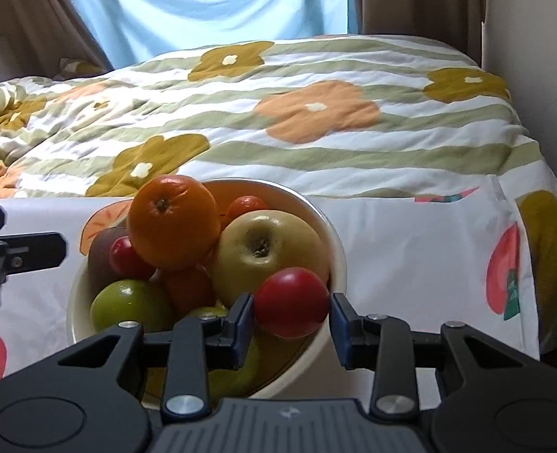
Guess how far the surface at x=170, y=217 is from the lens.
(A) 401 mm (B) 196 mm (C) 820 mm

(B)

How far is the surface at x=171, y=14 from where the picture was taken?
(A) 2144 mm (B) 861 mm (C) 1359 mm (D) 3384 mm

(C)

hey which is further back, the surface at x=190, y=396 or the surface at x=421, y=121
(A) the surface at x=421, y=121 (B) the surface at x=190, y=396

(A)

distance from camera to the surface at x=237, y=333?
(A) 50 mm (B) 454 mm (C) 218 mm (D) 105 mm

(D)

